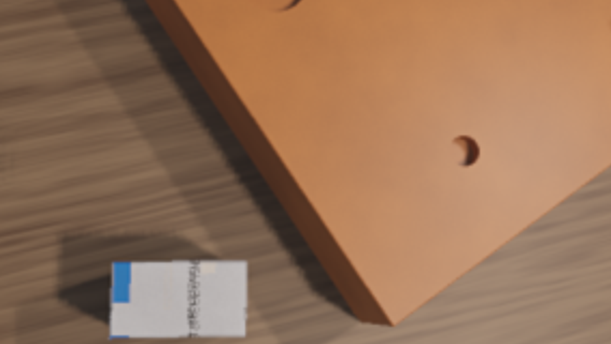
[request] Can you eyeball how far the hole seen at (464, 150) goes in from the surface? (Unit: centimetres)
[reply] about 0.9cm
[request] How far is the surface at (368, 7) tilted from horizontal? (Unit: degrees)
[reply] about 0°
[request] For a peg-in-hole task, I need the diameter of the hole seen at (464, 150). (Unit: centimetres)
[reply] about 1.3cm
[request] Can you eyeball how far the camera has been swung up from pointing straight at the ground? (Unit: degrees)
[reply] about 11°
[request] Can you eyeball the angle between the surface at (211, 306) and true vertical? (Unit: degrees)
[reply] about 90°
